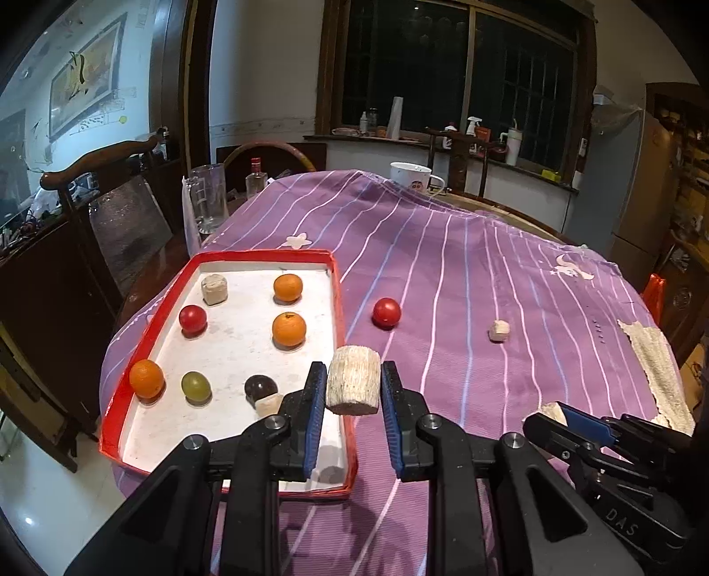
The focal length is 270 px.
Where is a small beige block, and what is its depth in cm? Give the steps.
Position in the image: (355, 367)
Opposite edges: (351, 415), (355, 345)
Span in pixels = √((355 − 351)² + (415 − 345)²) = 70 px
True span ≈ 3.0 cm
Distance from the camera = focal length × true span ÷ span in pixels = 270 × 3.0 ÷ 70 = 11.6 cm
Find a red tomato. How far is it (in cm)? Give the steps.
Position in the image: (387, 310)
Opposite edges: (384, 327), (390, 298)
Span in pixels = √((390 − 384)² + (327 − 298)²) = 30 px
True span ≈ 3.2 cm
Distance from the camera = focal length × true span ÷ span in pixels = 270 × 3.2 ÷ 30 = 28.8 cm
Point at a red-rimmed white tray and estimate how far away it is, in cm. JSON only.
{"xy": [235, 348], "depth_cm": 25.4}
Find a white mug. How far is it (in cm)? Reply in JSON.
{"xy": [414, 177], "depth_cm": 58.0}
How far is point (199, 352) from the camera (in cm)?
24.4
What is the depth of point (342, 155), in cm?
155.7
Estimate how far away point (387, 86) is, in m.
1.331
